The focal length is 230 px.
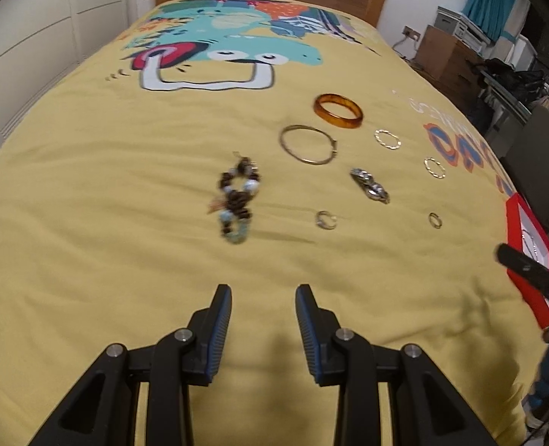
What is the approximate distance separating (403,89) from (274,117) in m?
0.45

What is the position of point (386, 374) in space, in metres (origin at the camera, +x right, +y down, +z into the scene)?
(0.042, 0.054, 0.065)

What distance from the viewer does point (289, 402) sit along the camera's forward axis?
5.09 inches

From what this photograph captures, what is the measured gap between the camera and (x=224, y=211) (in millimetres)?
197

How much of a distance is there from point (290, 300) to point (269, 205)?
0.09 metres

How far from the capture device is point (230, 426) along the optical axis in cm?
11.4

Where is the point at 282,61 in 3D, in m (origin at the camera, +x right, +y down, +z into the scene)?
(0.019, -0.323, 0.386)

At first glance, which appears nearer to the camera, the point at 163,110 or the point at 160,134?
the point at 160,134

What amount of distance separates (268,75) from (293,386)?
41.8 centimetres

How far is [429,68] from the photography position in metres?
1.20

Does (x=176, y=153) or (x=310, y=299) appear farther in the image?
(x=176, y=153)

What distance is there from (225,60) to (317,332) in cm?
46.4

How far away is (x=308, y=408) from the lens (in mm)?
127

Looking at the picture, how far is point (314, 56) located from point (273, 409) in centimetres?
65.0

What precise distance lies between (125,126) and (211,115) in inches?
4.65

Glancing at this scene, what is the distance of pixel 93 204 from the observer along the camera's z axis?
179mm

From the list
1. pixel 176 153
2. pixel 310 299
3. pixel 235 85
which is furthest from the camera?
pixel 235 85

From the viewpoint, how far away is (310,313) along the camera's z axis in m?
0.10

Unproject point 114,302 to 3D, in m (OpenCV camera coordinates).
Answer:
(-0.123, 0.061, 0.142)

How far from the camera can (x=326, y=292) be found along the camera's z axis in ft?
0.57

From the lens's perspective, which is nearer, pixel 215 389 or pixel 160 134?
pixel 215 389

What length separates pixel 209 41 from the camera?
444mm

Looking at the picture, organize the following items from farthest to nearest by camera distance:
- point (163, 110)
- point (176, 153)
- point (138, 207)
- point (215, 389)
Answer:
1. point (163, 110)
2. point (176, 153)
3. point (138, 207)
4. point (215, 389)
